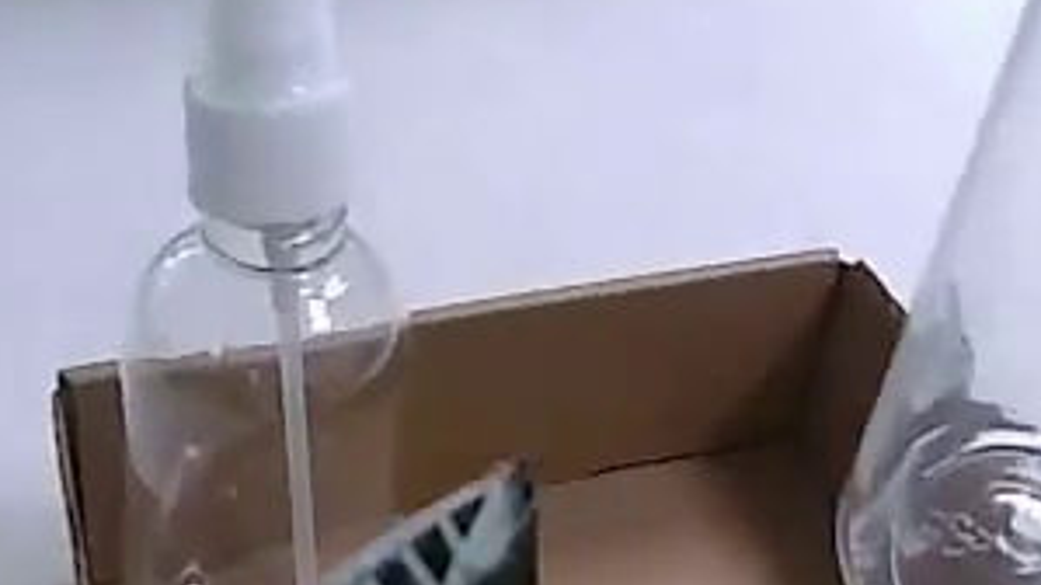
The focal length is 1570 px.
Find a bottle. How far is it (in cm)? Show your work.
Position in the image: (262, 349)
Endpoints: (137, 289), (391, 289)
Size in the image = 391 - 137 = 254 px
Real size ≈ 3.7 cm
Depth = focal length × real size / size in the image = 1570 × 3.7 / 254 = 22.9 cm
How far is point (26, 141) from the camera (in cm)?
42.5
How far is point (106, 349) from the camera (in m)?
0.37
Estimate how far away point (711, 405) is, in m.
0.35
